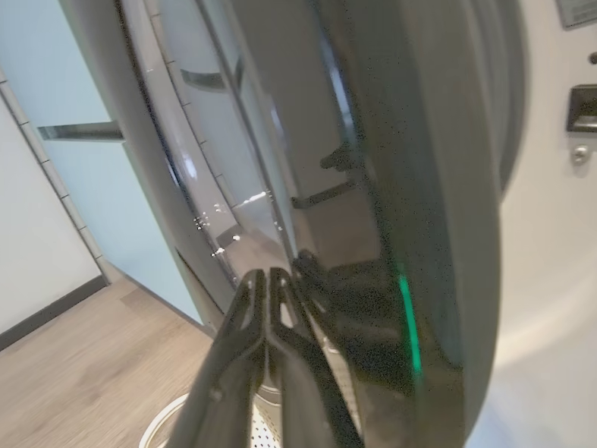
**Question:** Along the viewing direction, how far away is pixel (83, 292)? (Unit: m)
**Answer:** 1.091

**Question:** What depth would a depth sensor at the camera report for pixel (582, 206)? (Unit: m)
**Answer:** 0.189

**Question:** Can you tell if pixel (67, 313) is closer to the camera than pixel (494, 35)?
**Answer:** nope

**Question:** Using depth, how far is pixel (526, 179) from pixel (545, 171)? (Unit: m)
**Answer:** 0.010

